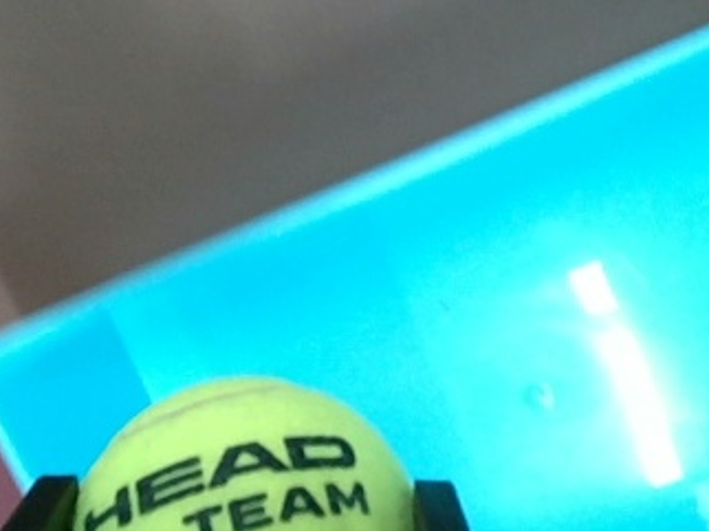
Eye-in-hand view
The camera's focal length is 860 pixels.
depth reading for the spot at (456, 1): 328 mm.
the spot at (315, 283) camera range: 353 mm.
estimated 3D distance, the spot at (646, 329) to the spot at (315, 283): 137 mm.
lens-to-spot at (646, 329) distance: 359 mm.
the spot at (307, 38) depth (from camera): 331 mm.
